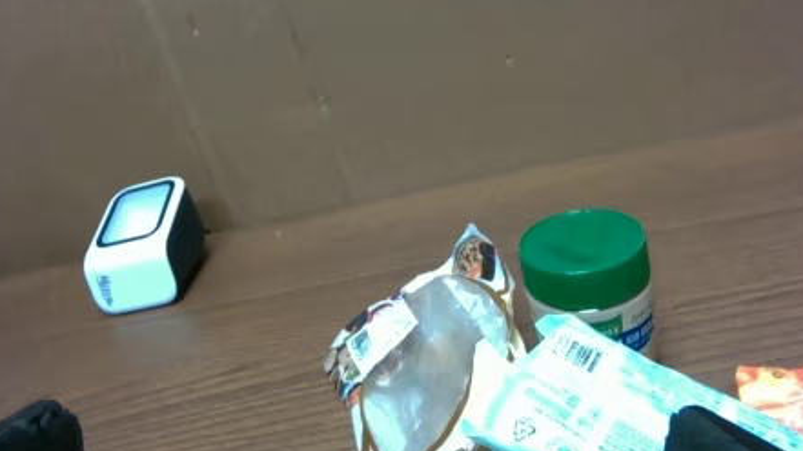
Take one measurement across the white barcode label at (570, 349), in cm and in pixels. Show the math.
Physical span ≈ 2.0 cm
Edge pixels: (554, 342), (597, 362)
Span in the image = √((597 − 554)² + (362 − 342)²) = 47 px
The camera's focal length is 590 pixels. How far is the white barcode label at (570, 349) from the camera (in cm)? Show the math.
Depth = focal length × physical span / span in the image = 590 × 2.0 / 47 = 25.1 cm
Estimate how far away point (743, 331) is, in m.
0.34
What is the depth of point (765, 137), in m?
0.53
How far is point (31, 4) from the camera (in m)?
0.61
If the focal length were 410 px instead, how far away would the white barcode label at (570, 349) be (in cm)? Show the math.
Depth = focal length × physical span / span in the image = 410 × 2.0 / 47 = 17.4 cm
